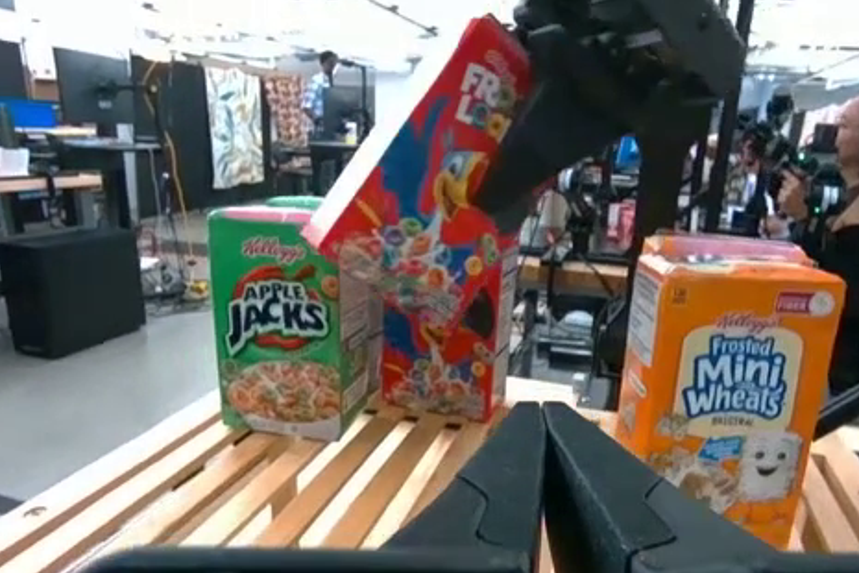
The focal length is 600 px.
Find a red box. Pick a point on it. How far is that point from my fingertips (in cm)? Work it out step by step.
Where the fingertips would meet: at (547, 431), depth ~ 11.0 cm
Red box: at (444, 366), depth ~ 36.7 cm
Forward = object depth - fingertip depth = 36.7 - 11.0 = 25.7 cm
Right of the fingertips ~ -3.9 cm
Down from the fingertips ~ 0.5 cm
Distance = sqrt(forward**2 + right**2 + down**2) = sqrt(25.7**2 + (-3.9)**2 + 0.5**2) = 26.0 cm
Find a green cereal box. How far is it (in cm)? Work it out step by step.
Location: (292, 309)
Edges: (284, 207), (300, 434)
Span in pixels = sqrt((300 - 284)**2 + (434 - 207)**2) = 228 px
True span ~ 12.4 cm
Distance = focal length * true span / span in pixels = 600 * 12.4 / 228 = 32.6 cm
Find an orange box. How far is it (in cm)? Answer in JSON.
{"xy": [736, 305], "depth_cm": 23.5}
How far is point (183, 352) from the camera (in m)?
3.108
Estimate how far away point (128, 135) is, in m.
3.664
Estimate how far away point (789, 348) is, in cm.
24.0
